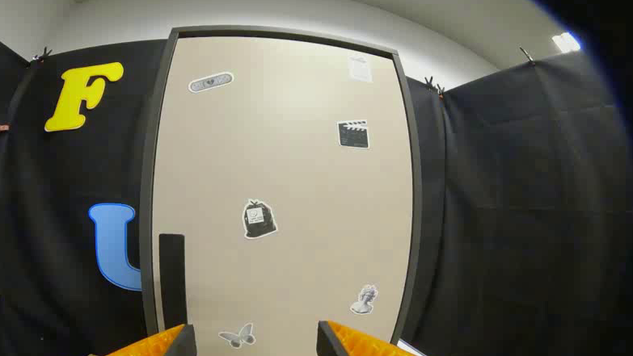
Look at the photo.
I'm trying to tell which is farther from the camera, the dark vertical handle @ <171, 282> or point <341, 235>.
Point <341, 235>.
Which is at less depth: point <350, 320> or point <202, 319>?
Point <202, 319>.
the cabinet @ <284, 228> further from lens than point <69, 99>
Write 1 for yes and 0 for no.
0
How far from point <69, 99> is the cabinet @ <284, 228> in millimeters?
909 mm.
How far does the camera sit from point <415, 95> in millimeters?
1050 mm.
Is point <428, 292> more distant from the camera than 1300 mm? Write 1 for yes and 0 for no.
0
